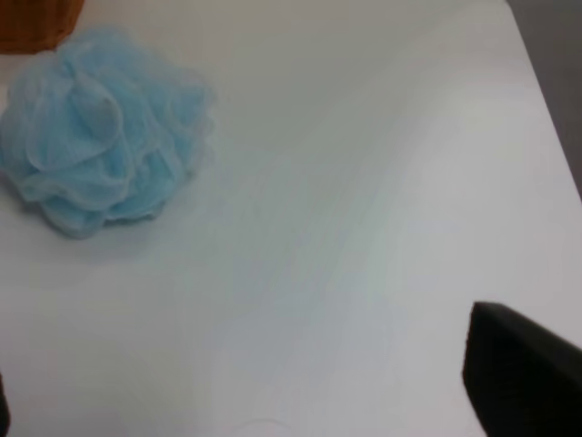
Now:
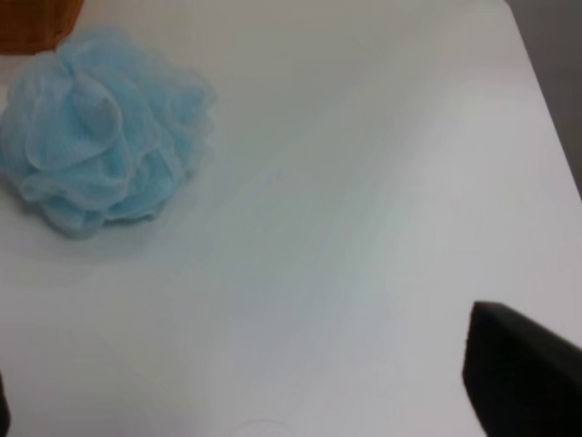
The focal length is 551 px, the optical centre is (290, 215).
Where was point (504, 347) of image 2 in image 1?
on the gripper
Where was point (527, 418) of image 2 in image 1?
on the gripper
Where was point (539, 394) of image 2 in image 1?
on the gripper
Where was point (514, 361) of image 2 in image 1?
on the gripper
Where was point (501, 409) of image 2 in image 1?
on the gripper
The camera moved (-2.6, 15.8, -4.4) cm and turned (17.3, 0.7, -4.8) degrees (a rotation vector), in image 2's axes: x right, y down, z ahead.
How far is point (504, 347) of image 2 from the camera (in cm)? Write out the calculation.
Same point in image 1: it moves with the camera, so can't triangulate
Depth by eye ≈ 10.2 cm
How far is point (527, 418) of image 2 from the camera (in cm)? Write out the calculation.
Same point in image 1: it moves with the camera, so can't triangulate
Depth by eye ≈ 9.5 cm
